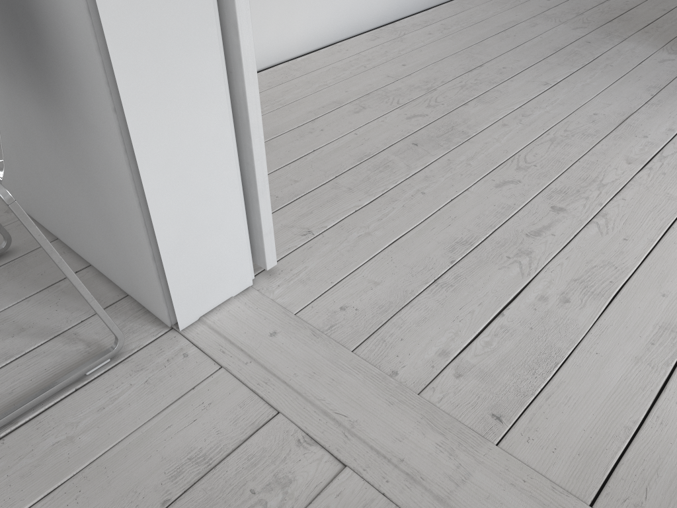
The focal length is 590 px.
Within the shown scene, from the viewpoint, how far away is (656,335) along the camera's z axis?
4.12 ft

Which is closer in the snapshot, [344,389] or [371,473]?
[371,473]

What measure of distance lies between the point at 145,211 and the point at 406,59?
1850 mm

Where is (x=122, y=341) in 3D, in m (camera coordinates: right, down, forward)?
(-0.45, 0.19, 1.23)

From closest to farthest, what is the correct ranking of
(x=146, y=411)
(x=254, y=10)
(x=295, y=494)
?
1. (x=295, y=494)
2. (x=146, y=411)
3. (x=254, y=10)

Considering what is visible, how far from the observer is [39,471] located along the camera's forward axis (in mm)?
1023

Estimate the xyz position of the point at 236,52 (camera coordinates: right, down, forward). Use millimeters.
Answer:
(-193, -377, 1110)

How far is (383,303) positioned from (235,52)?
2.07 ft

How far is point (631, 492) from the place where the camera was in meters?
0.97

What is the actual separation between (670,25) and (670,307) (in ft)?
7.49

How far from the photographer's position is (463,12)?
10.6ft

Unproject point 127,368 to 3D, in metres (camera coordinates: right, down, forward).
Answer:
(-0.44, 0.24, 1.21)

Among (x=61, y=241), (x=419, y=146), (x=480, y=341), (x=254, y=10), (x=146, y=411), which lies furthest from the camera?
(x=254, y=10)

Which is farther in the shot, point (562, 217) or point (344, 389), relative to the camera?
point (562, 217)

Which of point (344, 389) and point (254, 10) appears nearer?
point (344, 389)

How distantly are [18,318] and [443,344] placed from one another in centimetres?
96

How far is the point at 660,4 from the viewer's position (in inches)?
129

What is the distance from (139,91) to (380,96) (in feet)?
4.78

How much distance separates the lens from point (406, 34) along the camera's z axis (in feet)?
9.69

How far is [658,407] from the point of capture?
1.11 m

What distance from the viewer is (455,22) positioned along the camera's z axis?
309 centimetres

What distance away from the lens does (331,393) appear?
1141 millimetres

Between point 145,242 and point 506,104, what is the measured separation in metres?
1.57
